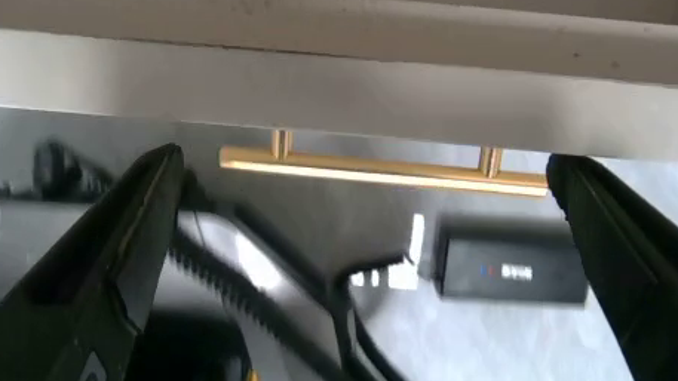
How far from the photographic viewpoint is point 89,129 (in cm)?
65.8

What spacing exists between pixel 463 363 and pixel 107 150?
623 millimetres

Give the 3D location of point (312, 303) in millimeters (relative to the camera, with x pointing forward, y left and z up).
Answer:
(462, 25, -105)

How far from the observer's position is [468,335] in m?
0.772

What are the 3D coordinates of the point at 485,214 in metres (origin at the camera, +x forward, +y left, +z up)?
(0.705, -0.210, -0.033)

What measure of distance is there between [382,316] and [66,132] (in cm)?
52.7

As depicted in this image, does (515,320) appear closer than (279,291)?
No

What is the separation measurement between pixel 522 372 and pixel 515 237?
0.799ft

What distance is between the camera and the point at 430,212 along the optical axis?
2.316 ft

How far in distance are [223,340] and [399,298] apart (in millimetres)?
343

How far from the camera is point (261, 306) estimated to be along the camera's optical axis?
44.7cm

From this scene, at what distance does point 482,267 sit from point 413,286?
0.353ft

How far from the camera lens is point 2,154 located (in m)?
0.684

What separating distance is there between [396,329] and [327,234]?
0.193 meters

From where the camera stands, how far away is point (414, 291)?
74.9 centimetres

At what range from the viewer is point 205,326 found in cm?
47.5

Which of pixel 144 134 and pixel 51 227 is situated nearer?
pixel 51 227

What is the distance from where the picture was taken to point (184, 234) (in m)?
0.431

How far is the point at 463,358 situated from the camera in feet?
2.581

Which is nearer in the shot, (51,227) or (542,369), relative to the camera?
(51,227)

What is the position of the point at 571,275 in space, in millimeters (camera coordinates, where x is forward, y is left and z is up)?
(708, -334, -121)
